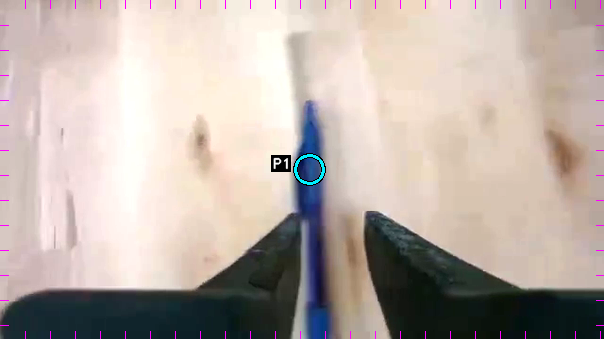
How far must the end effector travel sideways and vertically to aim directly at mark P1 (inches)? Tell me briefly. Roughly 0.3 inches to the left and 0.0 inches up.
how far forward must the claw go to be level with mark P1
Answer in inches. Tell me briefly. About 2.0 inches, forward only.
